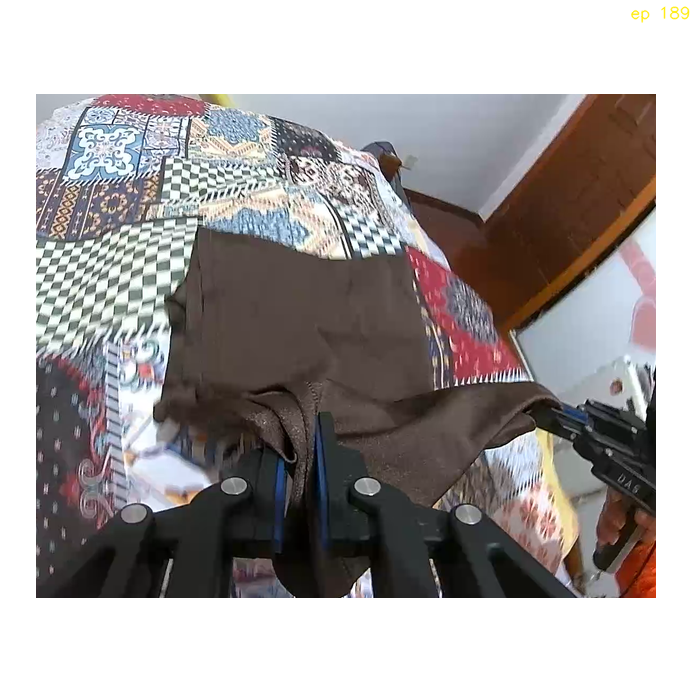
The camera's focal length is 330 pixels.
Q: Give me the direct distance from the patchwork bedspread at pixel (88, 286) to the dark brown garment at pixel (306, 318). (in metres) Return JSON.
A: {"estimate_m": 0.24}
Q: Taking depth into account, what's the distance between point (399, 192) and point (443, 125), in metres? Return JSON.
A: {"estimate_m": 0.58}
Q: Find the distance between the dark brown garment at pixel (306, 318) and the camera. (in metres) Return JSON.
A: {"estimate_m": 0.30}
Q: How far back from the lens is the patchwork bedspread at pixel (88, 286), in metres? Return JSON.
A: {"estimate_m": 0.26}
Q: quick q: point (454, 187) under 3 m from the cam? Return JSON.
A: {"estimate": true}
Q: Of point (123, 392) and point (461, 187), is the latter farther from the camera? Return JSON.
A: {"estimate": true}
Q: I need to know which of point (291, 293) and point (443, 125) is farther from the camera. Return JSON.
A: {"estimate": "point (443, 125)"}
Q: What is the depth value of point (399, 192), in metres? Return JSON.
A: {"estimate_m": 1.41}
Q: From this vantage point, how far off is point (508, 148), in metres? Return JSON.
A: {"estimate_m": 1.70}
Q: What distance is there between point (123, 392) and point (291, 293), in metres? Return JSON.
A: {"estimate_m": 0.18}
